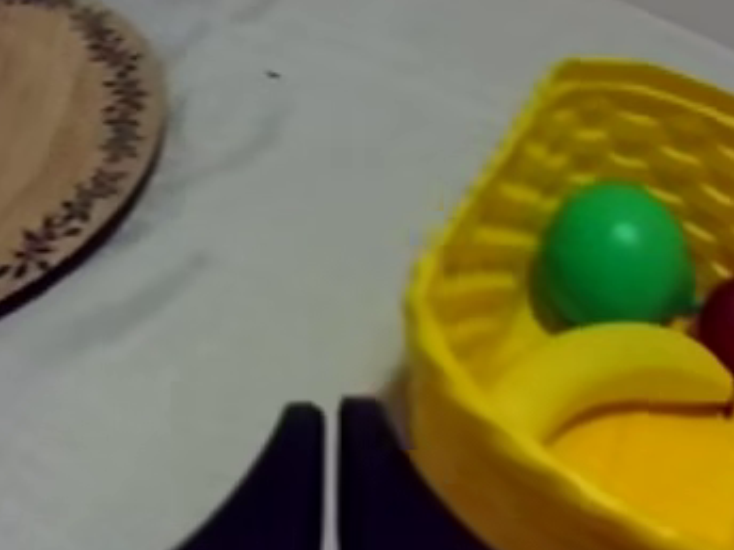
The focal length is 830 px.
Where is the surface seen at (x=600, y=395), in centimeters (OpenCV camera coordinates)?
(9.0, 4.7, 30.8)

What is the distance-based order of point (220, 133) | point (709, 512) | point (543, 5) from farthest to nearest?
point (543, 5) → point (220, 133) → point (709, 512)

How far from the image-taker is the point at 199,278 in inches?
13.62

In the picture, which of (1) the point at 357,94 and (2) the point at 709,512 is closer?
(2) the point at 709,512

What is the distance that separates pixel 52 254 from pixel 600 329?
22.3cm

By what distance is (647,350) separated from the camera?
31.4 cm

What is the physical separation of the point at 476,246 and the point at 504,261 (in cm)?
4.3

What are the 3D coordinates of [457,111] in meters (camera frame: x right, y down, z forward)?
(0.051, -0.092, 0.459)

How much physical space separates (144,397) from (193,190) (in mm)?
117

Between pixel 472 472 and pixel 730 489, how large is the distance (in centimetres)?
16.4

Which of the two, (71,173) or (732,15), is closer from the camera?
(71,173)

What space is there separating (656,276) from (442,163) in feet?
0.45

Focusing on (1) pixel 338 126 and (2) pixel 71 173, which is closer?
(2) pixel 71 173

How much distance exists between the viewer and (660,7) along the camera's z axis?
58.8cm

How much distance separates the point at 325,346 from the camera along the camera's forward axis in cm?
33.3

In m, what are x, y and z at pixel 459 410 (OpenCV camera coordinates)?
(0.023, 0.034, 0.205)

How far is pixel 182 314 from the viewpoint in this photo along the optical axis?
33.1 cm

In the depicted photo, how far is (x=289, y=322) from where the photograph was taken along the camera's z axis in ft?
1.11

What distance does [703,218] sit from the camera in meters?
0.36

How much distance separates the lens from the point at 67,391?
29.6 cm

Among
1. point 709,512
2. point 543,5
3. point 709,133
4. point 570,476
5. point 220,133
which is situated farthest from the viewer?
point 543,5

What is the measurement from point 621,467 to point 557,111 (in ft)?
0.48

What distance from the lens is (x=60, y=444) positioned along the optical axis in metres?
0.28
